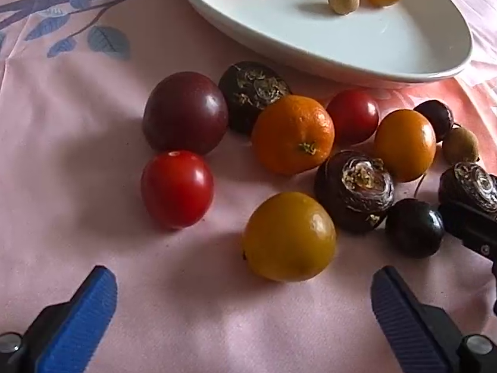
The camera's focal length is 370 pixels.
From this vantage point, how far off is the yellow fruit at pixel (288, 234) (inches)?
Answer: 5.2 inches
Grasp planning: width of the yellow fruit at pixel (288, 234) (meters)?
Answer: 0.037 meters
